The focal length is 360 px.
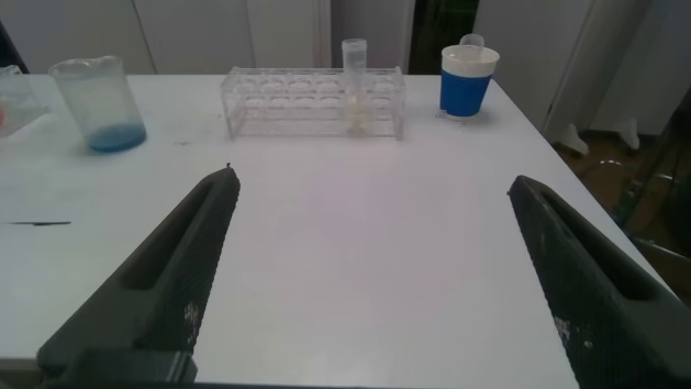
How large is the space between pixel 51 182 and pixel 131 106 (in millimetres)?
131

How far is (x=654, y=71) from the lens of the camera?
161.8 cm

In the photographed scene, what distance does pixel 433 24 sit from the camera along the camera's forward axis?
2553mm

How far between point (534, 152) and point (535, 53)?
4.100ft

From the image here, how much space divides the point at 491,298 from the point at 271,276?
0.609 feet

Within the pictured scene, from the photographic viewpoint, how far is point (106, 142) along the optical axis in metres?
0.454

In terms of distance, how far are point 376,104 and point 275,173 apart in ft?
0.564

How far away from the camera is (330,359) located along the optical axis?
0.830 feet

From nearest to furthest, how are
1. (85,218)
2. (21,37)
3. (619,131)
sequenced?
(85,218) → (21,37) → (619,131)

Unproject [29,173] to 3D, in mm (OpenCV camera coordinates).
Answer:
(-390, -26, 434)

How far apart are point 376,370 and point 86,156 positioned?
0.454 m

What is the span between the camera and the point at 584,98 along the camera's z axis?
5.389ft

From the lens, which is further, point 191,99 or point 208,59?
point 208,59

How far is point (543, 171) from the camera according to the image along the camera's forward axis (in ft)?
1.399

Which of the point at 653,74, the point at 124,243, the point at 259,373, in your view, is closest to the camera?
the point at 259,373

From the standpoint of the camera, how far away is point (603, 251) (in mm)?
84

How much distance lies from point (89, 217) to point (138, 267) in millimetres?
367

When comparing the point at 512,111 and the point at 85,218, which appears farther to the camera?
the point at 512,111

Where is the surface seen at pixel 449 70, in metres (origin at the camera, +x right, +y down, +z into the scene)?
(0.145, -0.171, 0.497)

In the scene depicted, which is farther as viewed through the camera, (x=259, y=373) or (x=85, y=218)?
(x=85, y=218)

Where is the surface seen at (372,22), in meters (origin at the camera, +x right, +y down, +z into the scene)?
(0.092, -0.576, 1.201)

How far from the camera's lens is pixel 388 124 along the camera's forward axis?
511 mm

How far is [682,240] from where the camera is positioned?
1.251m
